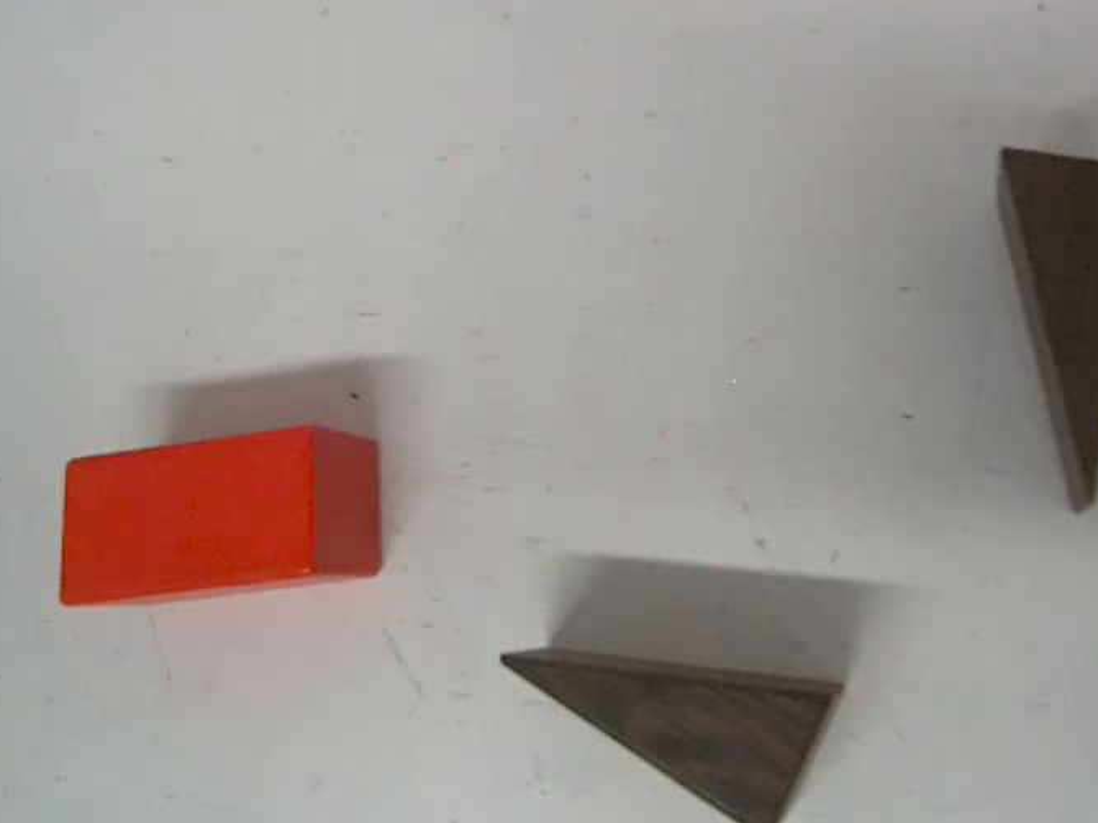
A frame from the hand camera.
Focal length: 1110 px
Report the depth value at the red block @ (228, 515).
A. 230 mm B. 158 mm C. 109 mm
A
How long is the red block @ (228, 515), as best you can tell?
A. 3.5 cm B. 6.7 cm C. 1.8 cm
B
